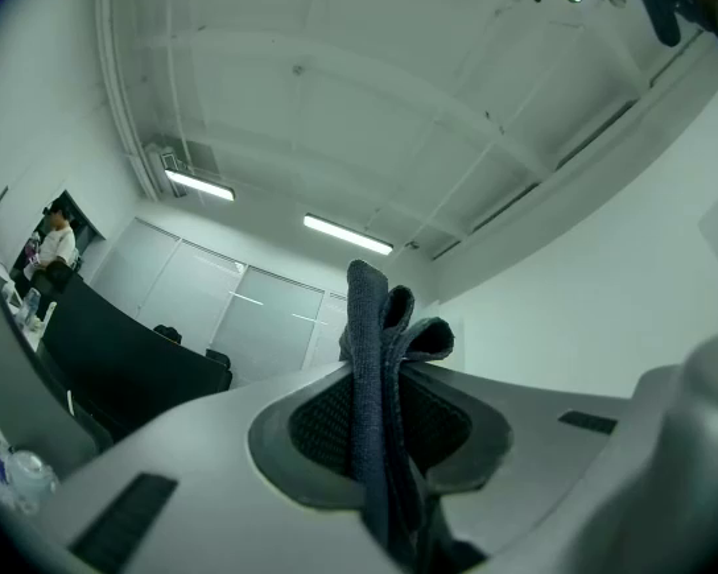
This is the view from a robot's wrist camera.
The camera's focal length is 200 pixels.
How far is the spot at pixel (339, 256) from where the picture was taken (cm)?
313.6cm
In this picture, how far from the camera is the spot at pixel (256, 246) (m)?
2.763m
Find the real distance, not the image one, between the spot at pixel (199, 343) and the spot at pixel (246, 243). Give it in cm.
151.3cm
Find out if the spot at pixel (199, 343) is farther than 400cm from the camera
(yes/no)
No
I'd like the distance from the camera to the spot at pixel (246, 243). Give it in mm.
2714mm
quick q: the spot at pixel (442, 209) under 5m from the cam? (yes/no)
Yes
